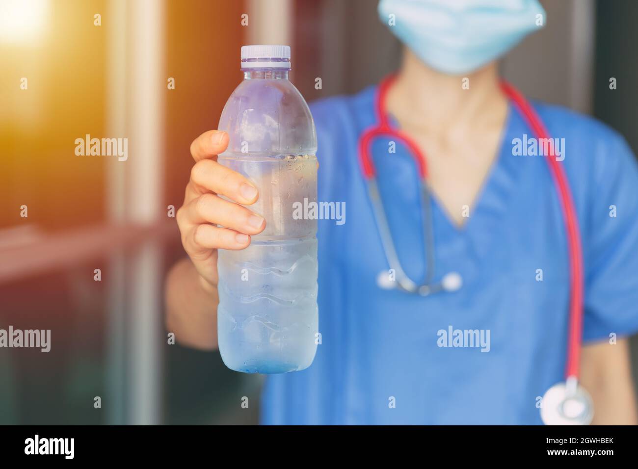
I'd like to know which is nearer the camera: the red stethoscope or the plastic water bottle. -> The plastic water bottle.
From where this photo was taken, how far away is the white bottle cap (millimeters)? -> 669 mm.
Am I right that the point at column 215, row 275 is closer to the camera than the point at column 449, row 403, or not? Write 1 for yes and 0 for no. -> 1
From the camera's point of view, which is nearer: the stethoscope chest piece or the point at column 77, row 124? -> The stethoscope chest piece.
